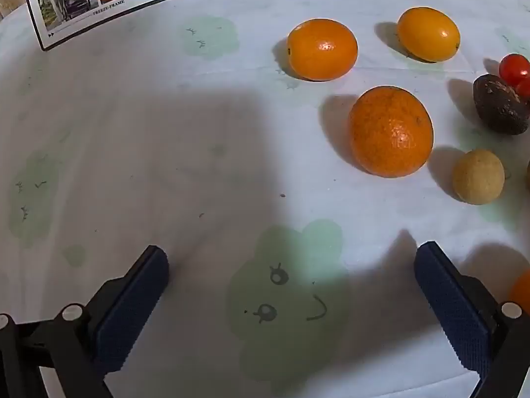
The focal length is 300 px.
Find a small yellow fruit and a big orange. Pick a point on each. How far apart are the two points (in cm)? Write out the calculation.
Small yellow fruit: at (479, 172), depth ≈ 11.2 cm
Big orange: at (391, 130), depth ≈ 11.2 cm
Offset across the image ≈ 4.5 cm
Depth offset = 11.2 − 11.2 = 0.0 cm
Distance = √(offset across the image² + depth offset²) = √(4.5² + 0.0²) = 4.5 cm
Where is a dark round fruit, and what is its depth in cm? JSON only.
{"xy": [500, 107], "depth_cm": 13.4}
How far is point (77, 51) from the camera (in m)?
0.219
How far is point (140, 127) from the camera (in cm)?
15.6
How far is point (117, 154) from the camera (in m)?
0.145
